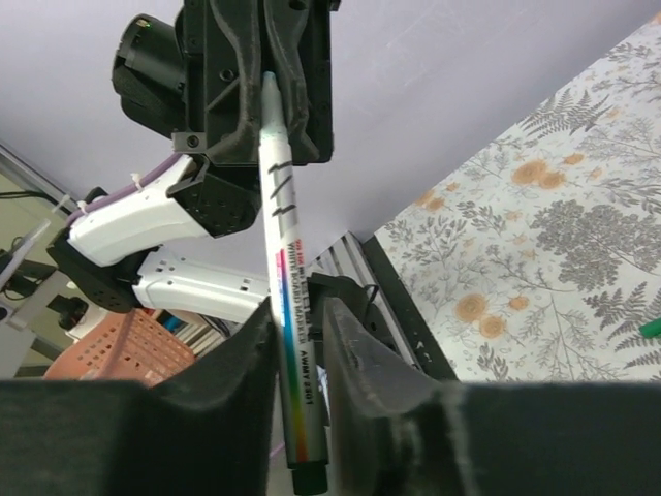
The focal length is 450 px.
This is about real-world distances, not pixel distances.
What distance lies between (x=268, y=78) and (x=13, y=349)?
2640 mm

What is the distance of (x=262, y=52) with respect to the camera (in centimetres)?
16.1

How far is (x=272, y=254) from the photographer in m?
0.132

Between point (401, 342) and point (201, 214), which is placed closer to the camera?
point (201, 214)

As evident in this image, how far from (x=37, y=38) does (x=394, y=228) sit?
57.5cm

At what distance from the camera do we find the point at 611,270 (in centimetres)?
45.9

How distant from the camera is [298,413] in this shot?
0.395 ft

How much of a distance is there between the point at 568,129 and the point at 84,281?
2.128ft

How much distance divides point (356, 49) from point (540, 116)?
293mm

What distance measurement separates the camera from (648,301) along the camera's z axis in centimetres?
41.7

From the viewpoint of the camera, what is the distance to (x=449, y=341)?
0.523 metres

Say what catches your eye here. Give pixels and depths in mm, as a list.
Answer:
- marker (282,248): 131 mm

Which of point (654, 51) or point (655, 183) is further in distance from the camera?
point (654, 51)

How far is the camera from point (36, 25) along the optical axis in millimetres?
563

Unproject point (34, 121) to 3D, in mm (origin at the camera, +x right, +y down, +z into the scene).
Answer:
(-428, -183, 619)

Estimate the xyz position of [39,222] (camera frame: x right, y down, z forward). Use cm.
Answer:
(-46.0, -4.0, 67.7)

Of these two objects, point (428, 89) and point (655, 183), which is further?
point (428, 89)

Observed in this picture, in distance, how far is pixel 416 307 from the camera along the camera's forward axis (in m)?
0.593
